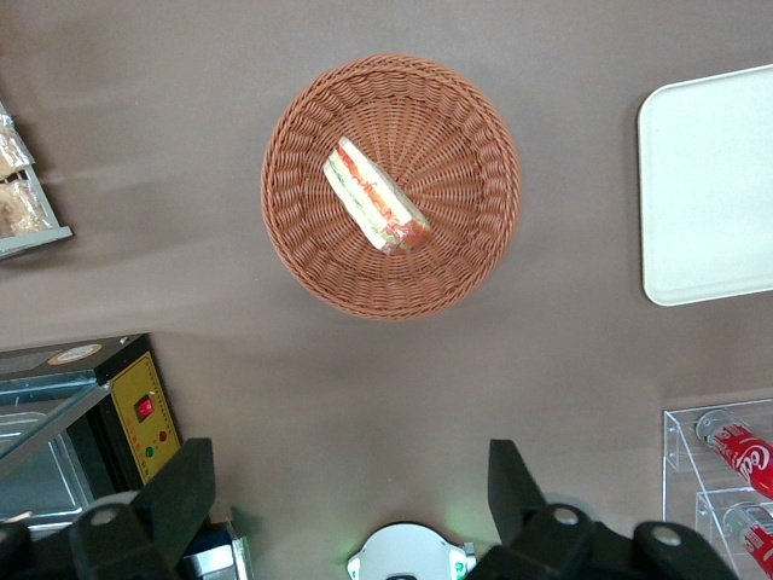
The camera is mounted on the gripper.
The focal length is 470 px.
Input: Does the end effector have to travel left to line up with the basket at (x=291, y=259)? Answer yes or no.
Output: yes
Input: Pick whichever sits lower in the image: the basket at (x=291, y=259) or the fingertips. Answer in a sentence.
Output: The fingertips are lower in the image.
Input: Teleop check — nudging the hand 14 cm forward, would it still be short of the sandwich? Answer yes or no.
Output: yes
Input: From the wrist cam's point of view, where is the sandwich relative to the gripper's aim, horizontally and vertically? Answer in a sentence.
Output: Translate 0.0 cm to the right and 9.9 cm up.
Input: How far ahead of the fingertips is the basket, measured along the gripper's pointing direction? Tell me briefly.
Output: The basket: 40.0 cm.
